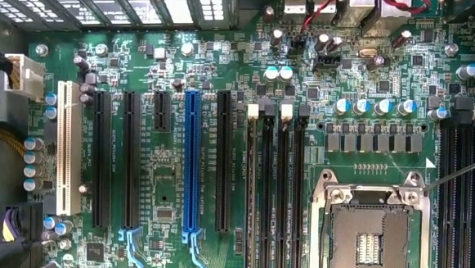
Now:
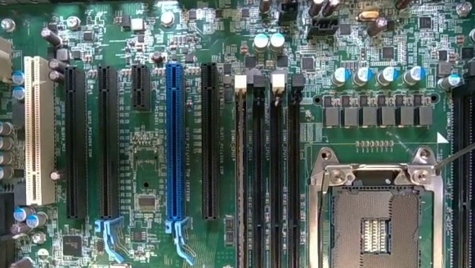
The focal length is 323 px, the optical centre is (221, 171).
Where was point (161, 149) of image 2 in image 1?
[178, 166]
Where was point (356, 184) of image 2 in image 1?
[353, 203]
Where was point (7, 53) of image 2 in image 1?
[41, 76]
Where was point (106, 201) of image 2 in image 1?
[129, 212]
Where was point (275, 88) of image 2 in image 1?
[283, 117]
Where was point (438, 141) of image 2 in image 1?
[427, 166]
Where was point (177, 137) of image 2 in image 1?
[195, 156]
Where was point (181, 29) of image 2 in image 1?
[200, 58]
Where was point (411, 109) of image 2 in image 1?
[403, 137]
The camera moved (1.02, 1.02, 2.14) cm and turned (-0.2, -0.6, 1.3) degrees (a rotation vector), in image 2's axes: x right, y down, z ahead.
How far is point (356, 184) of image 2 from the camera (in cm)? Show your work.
In image 1: (353, 203)
Lens distortion: small
Without the rotation = (353, 203) rotated by (0.2, 0.6, -1.3) degrees = (358, 199)
Shift in y = 199 - 184 = 15 px
Pixels from centre = 199 - 171 = 28 px
Depth = (focal length · move down - pixels from centre · move ahead) / shift = (323 · 1.02 - 28 · 2.14) / 15 = (329.46 - 59.92) / 15 = 269.54 / 15 = 18.0 cm
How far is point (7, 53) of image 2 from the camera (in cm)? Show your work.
In image 1: (41, 76)
Lens distortion: small
Without the rotation = (41, 76) rotated by (0.2, 0.6, -1.3) degrees = (43, 79)
Shift in x = 43 - 7 = 36 px
Pixels from centre = 43 - 221 = -178 px
Depth = (focal length · move right - pixels from centre · move ahead) / shift = (323 · 1.02 - (-178) · 2.14) / 36 = (329.46 - (-380.92)) / 36 = 710.38 / 36 = 19.7 cm
